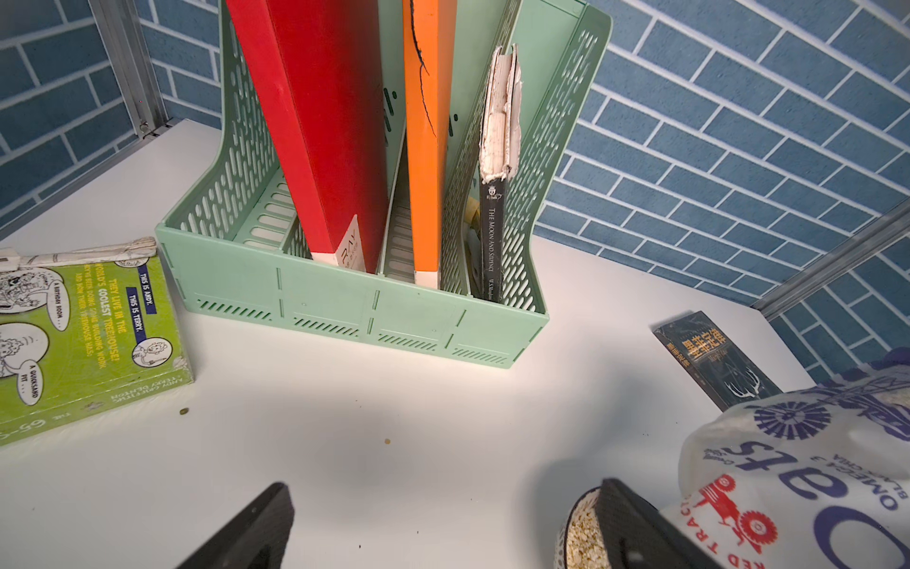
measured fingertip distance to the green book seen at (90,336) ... 28.9 centimeters
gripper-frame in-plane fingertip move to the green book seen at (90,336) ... 25.5 centimeters left, then 3.4 centimeters down
